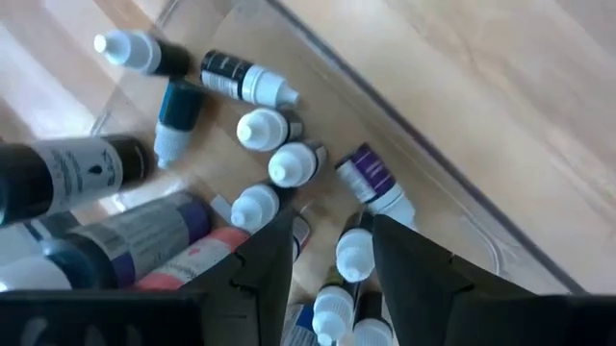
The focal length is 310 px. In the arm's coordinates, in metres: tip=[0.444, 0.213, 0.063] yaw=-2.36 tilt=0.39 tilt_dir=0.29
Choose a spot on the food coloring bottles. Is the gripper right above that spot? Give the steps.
Food coloring bottles: pixel (272, 129)
Spot straight below the gripper: (358, 206)
Offset right in the image ≈ -0.032 m
Offset up in the image ≈ 0.035 m
Image right, in the arm's axes = (cos(yaw), sin(yaw)) = (cos(-2.36), sin(-2.36)) = (-0.710, -0.704)
Image up, in the arm's axes = (-sin(yaw), cos(yaw)) = (0.704, -0.710)
Move = offset right × image right + offset up × image up = -0.032 × (-0.710, -0.704) + 0.035 × (0.704, -0.710) = (0.047, -0.002) m
New position = tip + move = (0.444, 0.213) + (0.047, -0.002) = (0.491, 0.211) m
Length of the move = √(0.047² + (-0.002)²) = 0.047 m
Lined up (within 0.02 m)? 0.047 ≥ 0.02, so no
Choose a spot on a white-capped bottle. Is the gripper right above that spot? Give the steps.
White-capped bottle: pixel (355, 252)
Spot straight below the gripper: (358, 206)
Offset right in the image ≈ 0.002 m
Offset up in the image ≈ -0.015 m
Image right, in the arm's axes = (cos(yaw), sin(yaw)) = (cos(-2.36), sin(-2.36)) = (-0.710, -0.704)
Image up, in the arm's axes = (-sin(yaw), cos(yaw)) = (0.704, -0.710)
Move = offset right × image right + offset up × image up = 0.002 × (-0.710, -0.704) + (-0.015) × (0.704, -0.710) = (-0.012, 0.009) m
New position = tip + move = (0.444, 0.213) + (-0.012, 0.009) = (0.432, 0.222) m
Length of the move = √((-0.012)² + 0.009²) = 0.015 m
Lined up (within 0.02 m)? 0.015 < 0.02, so yes
